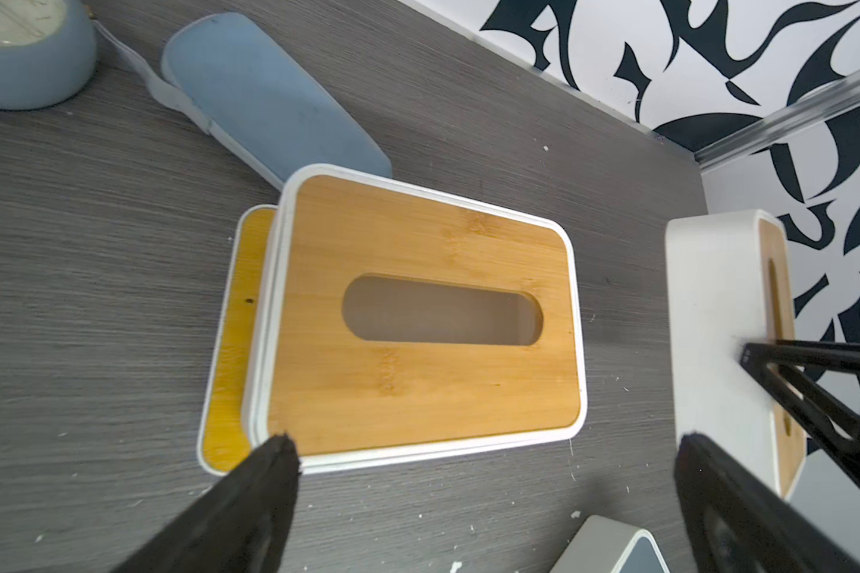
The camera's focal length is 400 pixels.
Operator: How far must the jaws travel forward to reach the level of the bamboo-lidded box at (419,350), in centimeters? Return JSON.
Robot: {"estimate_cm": 8.7}
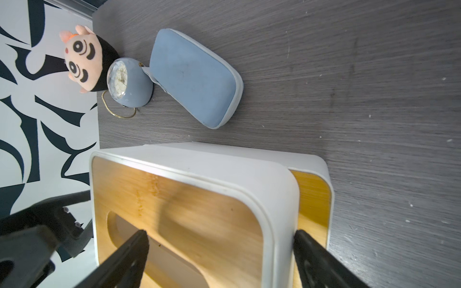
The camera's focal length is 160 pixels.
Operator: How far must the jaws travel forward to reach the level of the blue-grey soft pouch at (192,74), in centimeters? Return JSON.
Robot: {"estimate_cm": 17.7}
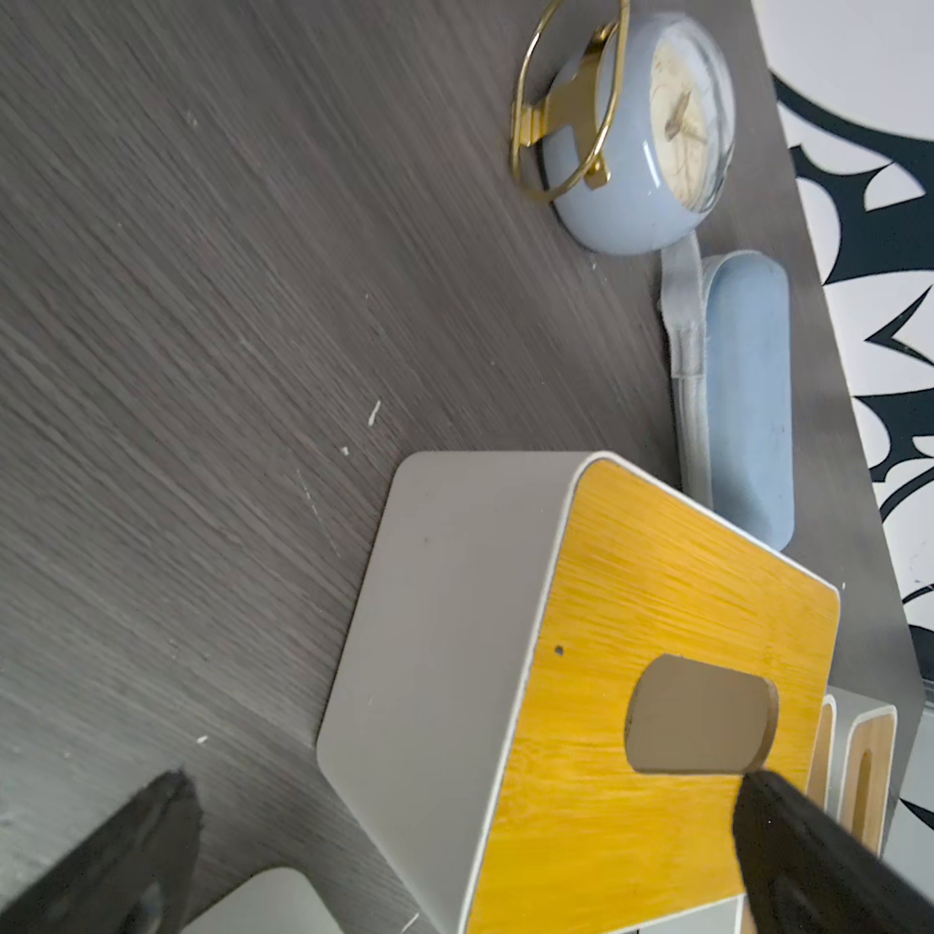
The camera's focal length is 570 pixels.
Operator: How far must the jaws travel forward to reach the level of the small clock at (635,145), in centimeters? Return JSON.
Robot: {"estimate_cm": 19.3}
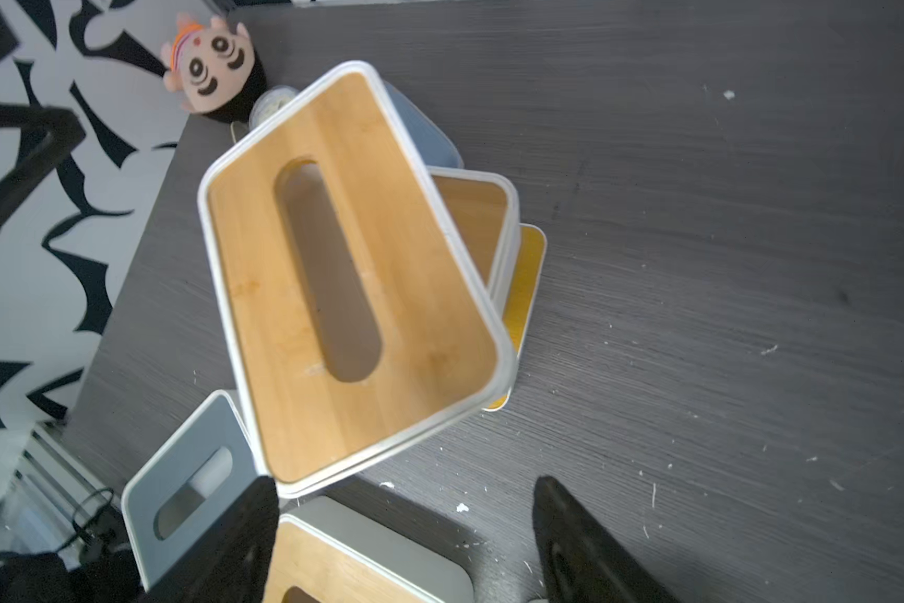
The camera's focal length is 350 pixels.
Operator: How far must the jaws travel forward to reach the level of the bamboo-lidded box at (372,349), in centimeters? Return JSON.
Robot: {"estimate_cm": 6.5}
